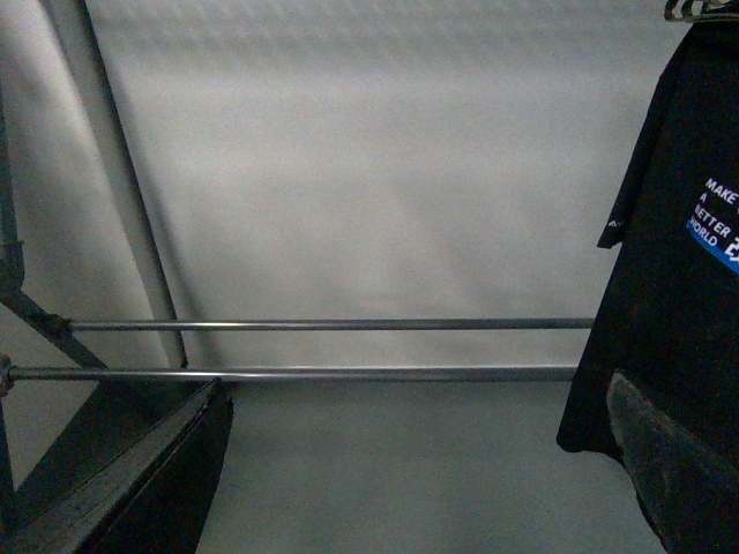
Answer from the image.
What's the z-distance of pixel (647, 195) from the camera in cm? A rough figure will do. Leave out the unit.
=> 68
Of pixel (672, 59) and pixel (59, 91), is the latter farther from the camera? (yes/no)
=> Yes.
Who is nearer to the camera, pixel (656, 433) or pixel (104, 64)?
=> pixel (656, 433)
